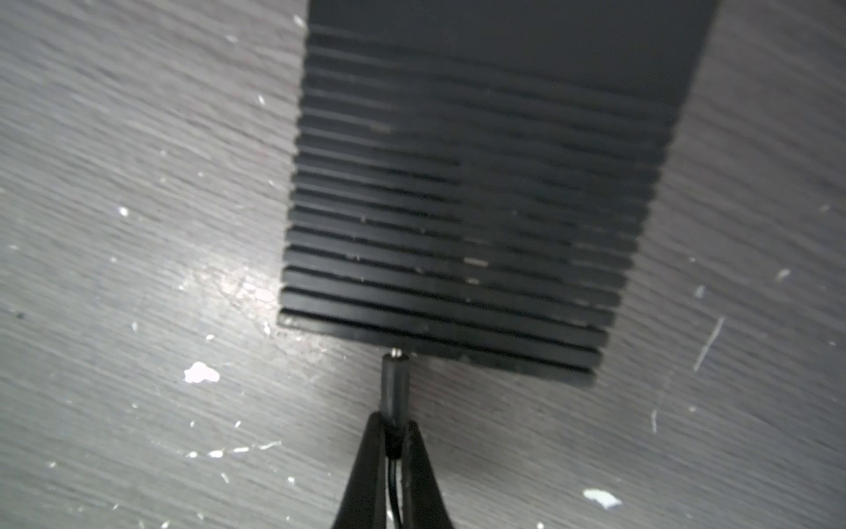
How far is the plug at x=393, y=380 from where the fingertips are? -> 1 inch
